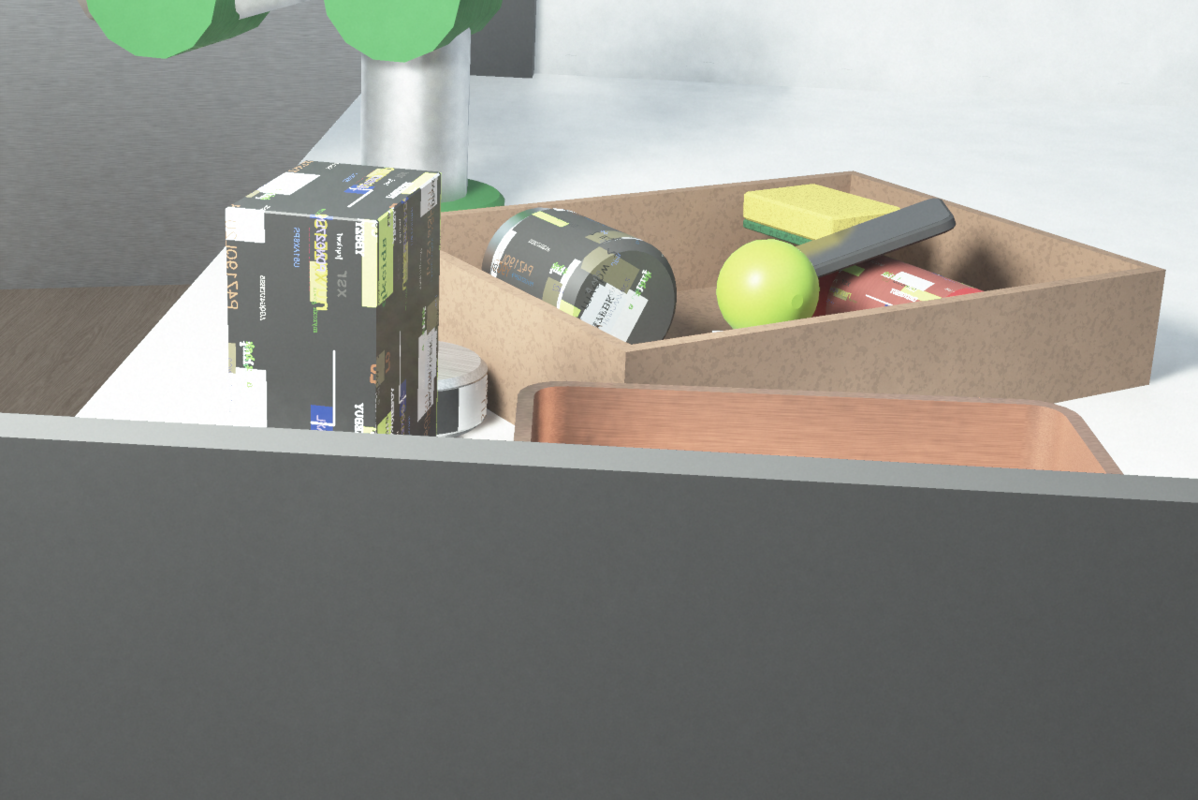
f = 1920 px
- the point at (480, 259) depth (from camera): 49.4in
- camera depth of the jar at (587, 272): 44.4in
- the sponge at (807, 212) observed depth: 50.1in
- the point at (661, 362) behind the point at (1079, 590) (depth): 16.8in
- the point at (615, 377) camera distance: 38.8in
